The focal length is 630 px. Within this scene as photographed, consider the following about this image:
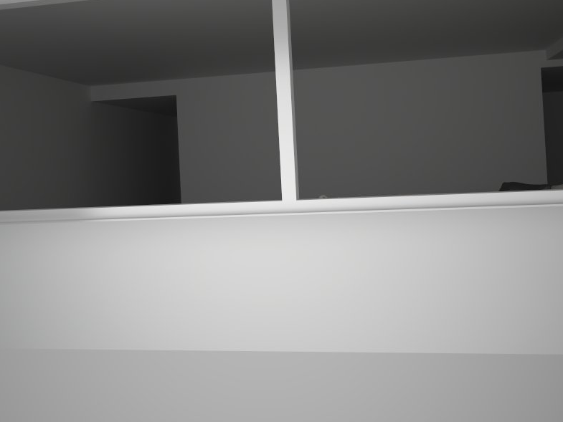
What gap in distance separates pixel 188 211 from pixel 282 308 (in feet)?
2.76

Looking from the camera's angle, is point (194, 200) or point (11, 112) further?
point (194, 200)

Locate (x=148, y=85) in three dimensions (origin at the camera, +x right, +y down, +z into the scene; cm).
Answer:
(-205, -192, 952)

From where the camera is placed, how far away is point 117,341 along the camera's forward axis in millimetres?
4108

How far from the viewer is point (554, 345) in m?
3.65

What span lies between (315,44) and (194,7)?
7.58ft

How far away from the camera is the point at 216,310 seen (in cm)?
398

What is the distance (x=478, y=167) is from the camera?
8.79 metres

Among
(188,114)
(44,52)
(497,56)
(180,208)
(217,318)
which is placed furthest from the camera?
(188,114)

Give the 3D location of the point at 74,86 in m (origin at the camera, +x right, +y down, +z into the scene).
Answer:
(-3.08, -1.85, 9.17)

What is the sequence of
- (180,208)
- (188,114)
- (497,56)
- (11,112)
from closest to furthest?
(180,208)
(11,112)
(497,56)
(188,114)

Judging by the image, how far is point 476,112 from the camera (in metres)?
8.73

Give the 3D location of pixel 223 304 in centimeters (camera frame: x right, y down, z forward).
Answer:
(-36, 58, 397)

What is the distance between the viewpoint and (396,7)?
18.4 feet

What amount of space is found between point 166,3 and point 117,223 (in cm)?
203

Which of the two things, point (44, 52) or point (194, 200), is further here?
point (194, 200)

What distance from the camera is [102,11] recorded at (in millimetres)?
5155

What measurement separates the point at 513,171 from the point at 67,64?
19.9 feet

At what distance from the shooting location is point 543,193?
329cm

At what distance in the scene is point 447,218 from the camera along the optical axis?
12.1 ft

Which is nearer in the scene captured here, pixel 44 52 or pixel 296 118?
pixel 44 52

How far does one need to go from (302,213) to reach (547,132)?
33.8 feet

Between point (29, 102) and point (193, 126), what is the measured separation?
7.95ft
